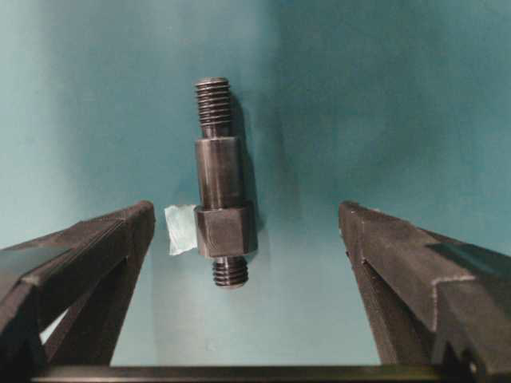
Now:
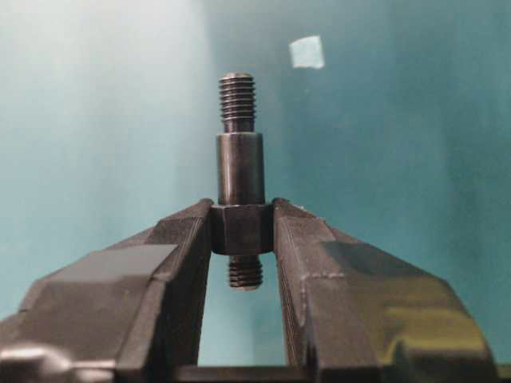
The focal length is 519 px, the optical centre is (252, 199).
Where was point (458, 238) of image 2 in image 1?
[328, 202]
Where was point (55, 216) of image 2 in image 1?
out of view
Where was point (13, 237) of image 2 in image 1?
out of view
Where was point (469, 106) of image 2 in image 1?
[355, 46]
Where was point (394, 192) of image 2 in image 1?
[261, 149]
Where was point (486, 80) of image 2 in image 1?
[378, 12]
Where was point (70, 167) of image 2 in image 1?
out of view
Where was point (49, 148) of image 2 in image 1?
out of view
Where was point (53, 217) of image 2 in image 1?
out of view
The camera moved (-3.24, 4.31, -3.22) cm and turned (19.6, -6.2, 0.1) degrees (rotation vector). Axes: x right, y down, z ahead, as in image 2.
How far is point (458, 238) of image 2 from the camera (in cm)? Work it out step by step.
Match in image 1: (328, 202)
Lens distortion: small
Corrected for the turn = (328, 202) rotated by (-19.6, 6.2, -0.1) degrees = (394, 389)
Shift in y = 389 - 238 = 151 px
Pixels from centre = 389 - 199 = 190 px
Depth = (focal length × move down - pixels from centre × move ahead) / shift = (519 × 4.31 - 190 × (-3.22)) / 151 = (2236.89 - (-611.8)) / 151 = 2848.69 / 151 = 18.9 cm
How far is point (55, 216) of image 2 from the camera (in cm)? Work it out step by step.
Match in image 1: out of view, so can't triangulate
Depth ≈ 20.7 cm
